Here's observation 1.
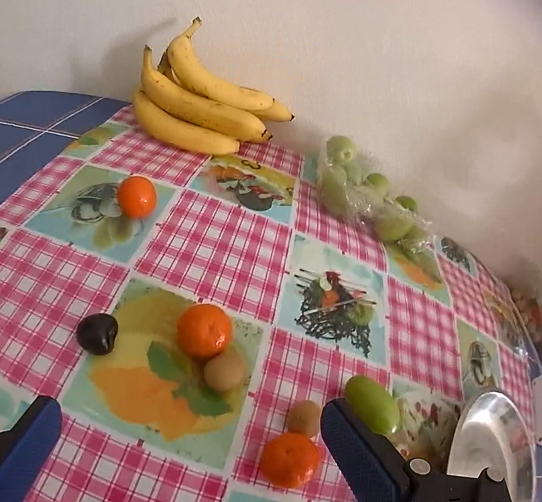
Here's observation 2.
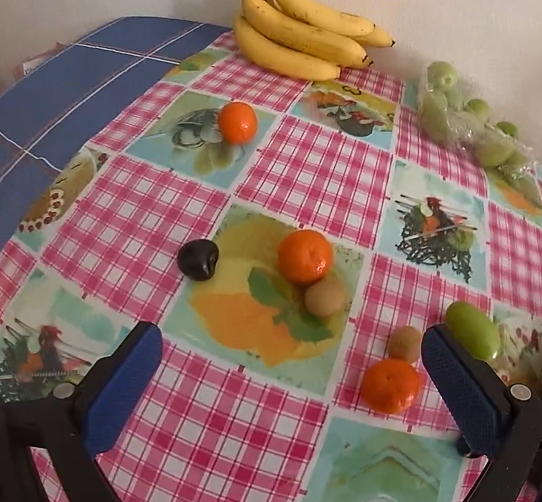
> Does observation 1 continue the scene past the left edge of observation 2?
no
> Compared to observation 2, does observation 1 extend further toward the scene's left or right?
right
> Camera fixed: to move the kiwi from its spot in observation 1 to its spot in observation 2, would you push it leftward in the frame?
no
